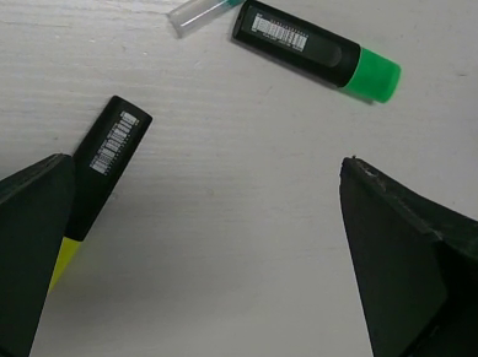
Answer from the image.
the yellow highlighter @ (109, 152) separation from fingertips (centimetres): 10.4
